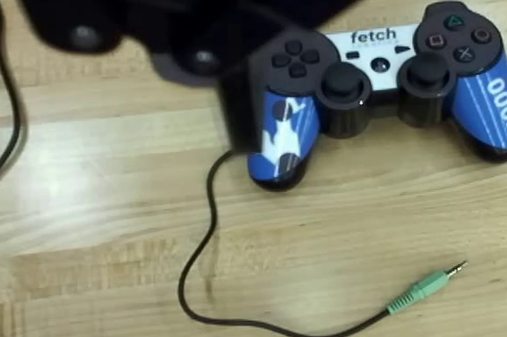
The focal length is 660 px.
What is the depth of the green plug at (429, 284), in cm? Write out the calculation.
True size ~ 4.2 cm
Edge pixels: (387, 310), (466, 263)
Size in pixels = sqrt((466 - 387)**2 + (310 - 263)**2) = 92 px
Distance = focal length * true size / size in pixels = 660 * 4.2 / 92 = 30.1 cm
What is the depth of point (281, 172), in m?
0.295
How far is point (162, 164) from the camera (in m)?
0.317
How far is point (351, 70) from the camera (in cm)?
29.7
